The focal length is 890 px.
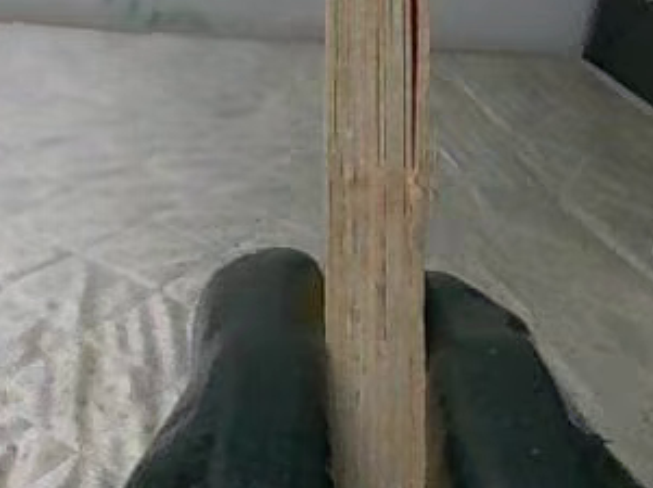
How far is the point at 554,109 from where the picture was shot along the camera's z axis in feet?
4.41

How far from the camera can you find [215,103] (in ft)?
3.83

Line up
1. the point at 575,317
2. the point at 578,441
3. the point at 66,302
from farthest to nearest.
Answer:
the point at 575,317 → the point at 66,302 → the point at 578,441

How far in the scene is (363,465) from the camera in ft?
0.23

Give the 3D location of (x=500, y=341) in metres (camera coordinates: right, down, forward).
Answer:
(0.015, 0.008, 0.075)

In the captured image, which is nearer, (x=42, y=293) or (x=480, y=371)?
(x=480, y=371)

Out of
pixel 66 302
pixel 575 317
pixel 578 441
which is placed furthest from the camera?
pixel 575 317

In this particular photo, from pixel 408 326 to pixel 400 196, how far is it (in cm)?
1.1

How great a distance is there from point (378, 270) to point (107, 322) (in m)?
0.67

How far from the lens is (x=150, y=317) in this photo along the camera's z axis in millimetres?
736

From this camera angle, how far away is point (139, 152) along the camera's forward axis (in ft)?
3.28

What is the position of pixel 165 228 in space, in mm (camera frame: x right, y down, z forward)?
(-157, -14, 864)

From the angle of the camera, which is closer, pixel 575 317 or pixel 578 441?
pixel 578 441

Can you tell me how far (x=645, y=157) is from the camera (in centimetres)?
124.6

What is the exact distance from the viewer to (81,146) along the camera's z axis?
992 millimetres

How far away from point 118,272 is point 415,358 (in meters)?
0.74

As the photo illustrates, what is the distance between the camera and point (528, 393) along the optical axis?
6.9 cm

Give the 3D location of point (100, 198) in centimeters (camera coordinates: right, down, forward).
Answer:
(-23.0, -4.6, 89.6)

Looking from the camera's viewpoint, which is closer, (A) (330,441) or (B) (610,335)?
(A) (330,441)

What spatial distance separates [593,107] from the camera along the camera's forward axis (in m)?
1.38

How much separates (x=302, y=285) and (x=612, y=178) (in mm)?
1142

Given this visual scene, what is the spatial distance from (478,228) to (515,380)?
3.029 ft
